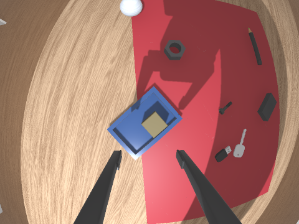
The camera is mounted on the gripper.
Please report the distance between the lens and the plug seen at (222, 154). Measure in meters. 0.226
Between the plug seen at (222, 154) and the block seen at (267, 107), what's the distance (meters)? 0.146
What's the z-distance of the block seen at (267, 107) from the camera (meters)? 0.219
Find the real distance, not the image one, between the tray seen at (133, 118) and the nut seen at (177, 46). Measure in meters. 0.149
Depth to the cube seen at (154, 124), please. Measure in meters. 0.200
